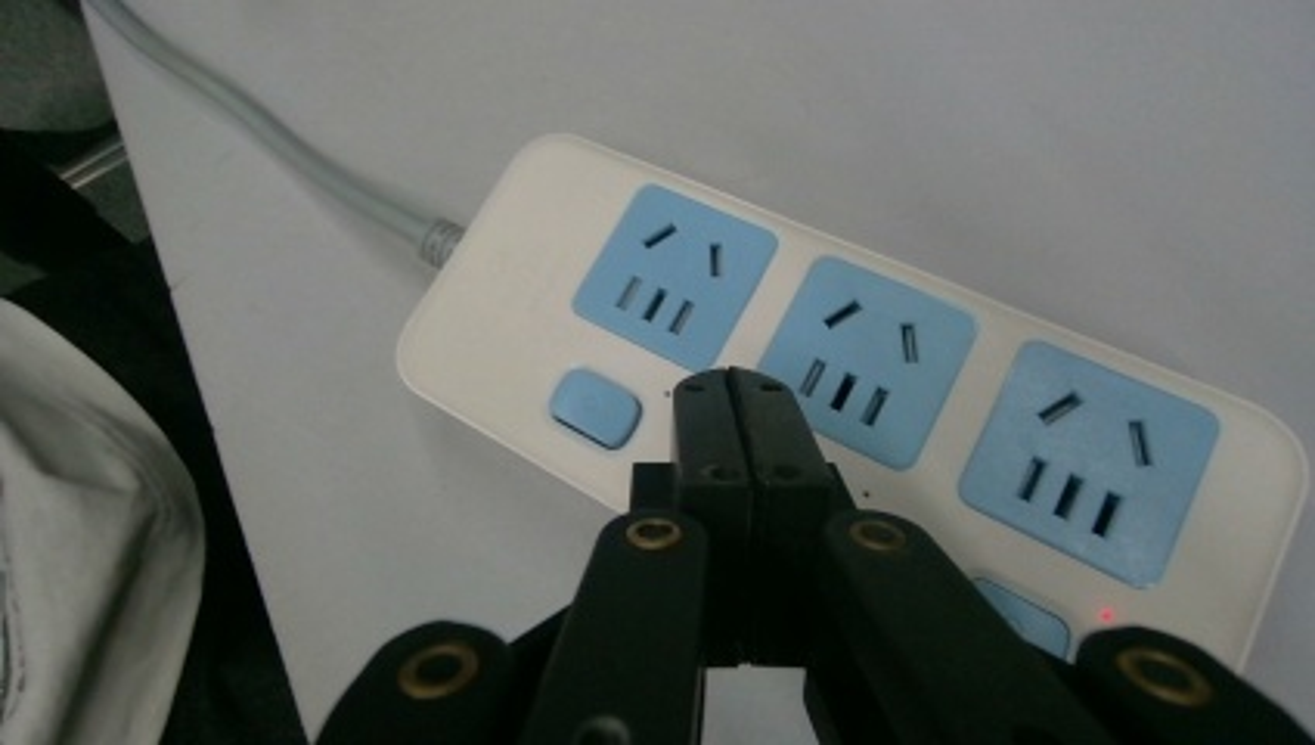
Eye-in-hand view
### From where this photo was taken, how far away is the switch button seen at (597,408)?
It's about 0.14 m away.

